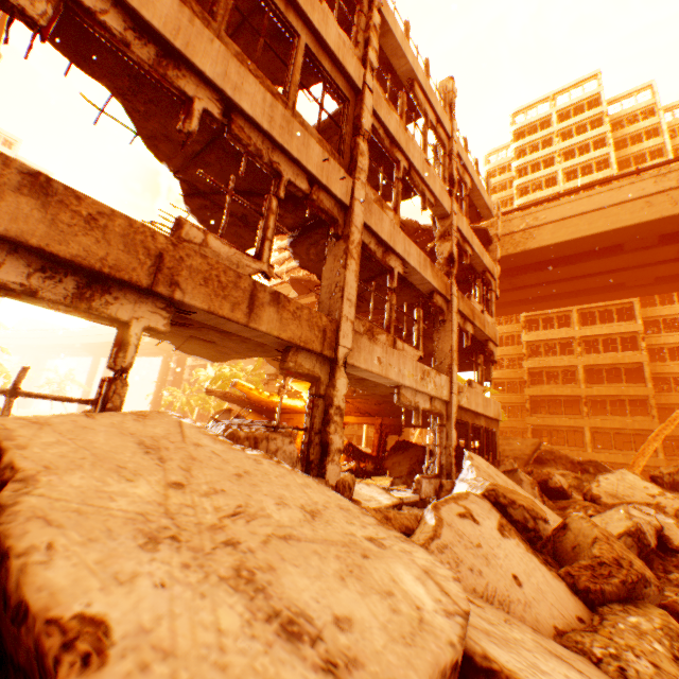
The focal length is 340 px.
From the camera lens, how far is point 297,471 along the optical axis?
2.93 metres

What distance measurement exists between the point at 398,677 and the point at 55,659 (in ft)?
3.39

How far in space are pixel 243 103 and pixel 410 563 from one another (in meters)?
5.71

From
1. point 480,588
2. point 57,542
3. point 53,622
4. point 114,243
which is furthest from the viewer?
point 480,588

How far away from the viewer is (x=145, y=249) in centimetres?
356

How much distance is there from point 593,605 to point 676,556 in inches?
167

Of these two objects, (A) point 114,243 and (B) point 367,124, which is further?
(B) point 367,124

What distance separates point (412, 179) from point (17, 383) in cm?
935

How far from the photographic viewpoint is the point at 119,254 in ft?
11.0

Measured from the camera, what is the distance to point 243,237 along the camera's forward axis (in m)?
8.41

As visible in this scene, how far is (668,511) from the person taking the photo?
7547 mm

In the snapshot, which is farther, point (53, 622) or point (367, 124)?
point (367, 124)

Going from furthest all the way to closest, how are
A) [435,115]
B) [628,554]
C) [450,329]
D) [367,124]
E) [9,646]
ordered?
1. [435,115]
2. [450,329]
3. [367,124]
4. [628,554]
5. [9,646]

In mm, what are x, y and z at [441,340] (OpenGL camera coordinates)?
(3025, -16, -10031)

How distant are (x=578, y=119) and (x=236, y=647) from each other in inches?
2225

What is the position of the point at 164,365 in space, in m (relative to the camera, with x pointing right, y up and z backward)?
(-31.04, -4.62, -60.38)

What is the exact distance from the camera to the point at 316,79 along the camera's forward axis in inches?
293

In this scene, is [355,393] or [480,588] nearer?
[480,588]

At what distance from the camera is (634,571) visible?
4.30 metres

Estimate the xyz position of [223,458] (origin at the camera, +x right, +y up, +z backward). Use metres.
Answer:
(-0.88, -0.90, -2.57)

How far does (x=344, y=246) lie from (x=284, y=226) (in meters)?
2.18

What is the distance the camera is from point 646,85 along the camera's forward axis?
41.9m

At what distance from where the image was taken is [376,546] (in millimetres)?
2072
